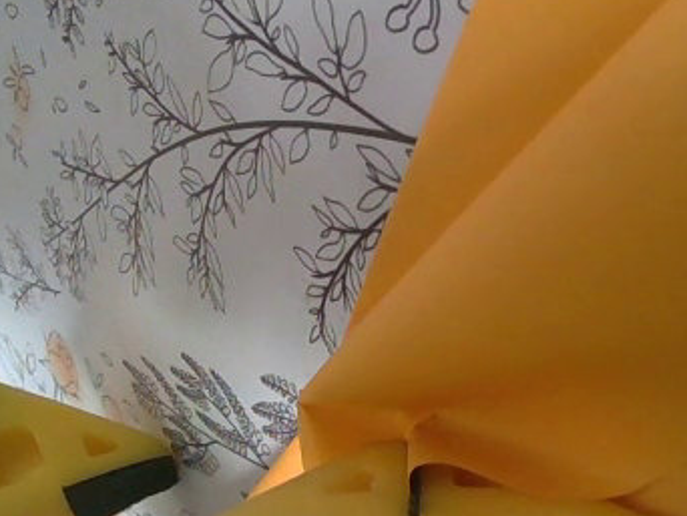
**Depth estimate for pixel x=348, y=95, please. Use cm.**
8.7 centimetres.

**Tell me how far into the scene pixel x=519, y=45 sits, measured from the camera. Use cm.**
6.6 centimetres.

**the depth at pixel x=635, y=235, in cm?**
6.1 centimetres.

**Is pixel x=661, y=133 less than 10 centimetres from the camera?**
Yes.

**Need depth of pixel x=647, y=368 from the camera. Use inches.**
2.6 inches.

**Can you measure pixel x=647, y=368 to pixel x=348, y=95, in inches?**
1.7 inches.

